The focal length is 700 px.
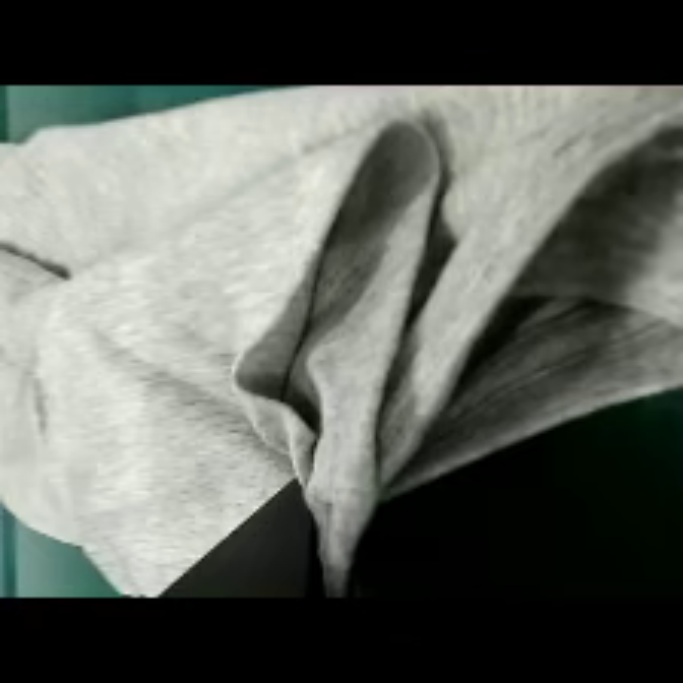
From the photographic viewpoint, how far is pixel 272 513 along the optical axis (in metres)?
0.137

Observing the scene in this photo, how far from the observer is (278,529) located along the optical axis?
0.423ft
